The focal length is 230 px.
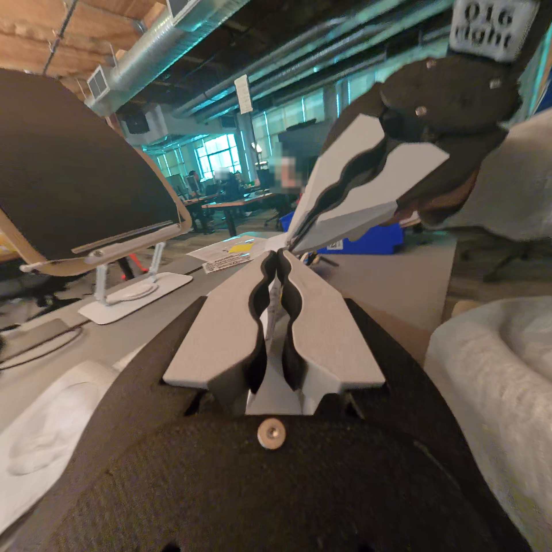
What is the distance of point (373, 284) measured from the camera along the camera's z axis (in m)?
0.432

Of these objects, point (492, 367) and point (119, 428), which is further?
point (492, 367)

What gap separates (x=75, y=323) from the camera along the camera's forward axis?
49.4 centimetres

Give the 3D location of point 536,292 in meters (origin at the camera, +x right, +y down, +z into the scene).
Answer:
(1.557, 0.101, 1.387)

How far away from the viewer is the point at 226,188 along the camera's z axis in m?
2.676

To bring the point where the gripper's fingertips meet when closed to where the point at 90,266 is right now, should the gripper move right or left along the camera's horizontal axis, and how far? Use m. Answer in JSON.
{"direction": "left", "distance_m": 0.327}

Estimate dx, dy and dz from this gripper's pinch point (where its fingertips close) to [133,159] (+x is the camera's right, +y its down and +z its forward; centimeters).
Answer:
(-33.5, -25.9, 39.1)

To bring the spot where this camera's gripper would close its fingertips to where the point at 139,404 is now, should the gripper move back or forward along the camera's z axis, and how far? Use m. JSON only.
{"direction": "back", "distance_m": 0.093}

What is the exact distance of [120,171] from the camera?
19.99 inches

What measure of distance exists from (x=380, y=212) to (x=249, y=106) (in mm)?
3156

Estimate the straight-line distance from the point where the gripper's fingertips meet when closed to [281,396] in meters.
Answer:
0.173

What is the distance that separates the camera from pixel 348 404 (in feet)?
0.196

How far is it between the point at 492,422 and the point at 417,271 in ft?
1.306

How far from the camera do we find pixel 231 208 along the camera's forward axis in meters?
2.726

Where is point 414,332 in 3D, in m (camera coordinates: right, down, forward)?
(0.181, 0.074, 0.302)

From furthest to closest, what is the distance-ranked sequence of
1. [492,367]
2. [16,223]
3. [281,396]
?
1. [16,223]
2. [281,396]
3. [492,367]

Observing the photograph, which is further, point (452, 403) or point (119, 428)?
point (452, 403)

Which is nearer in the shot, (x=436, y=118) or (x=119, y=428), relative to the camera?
(x=119, y=428)

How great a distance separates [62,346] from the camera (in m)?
0.404

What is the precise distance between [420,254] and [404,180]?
457 mm

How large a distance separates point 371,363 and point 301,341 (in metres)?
0.022

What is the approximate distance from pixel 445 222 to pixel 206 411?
243 mm

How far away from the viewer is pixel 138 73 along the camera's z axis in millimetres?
3524

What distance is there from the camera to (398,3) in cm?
336.5

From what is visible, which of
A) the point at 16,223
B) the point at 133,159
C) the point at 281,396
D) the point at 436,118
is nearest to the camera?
the point at 436,118

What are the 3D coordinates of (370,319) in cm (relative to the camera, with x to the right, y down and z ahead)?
(3.5, 1.6, 8.5)

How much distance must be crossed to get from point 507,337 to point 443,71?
0.191 m
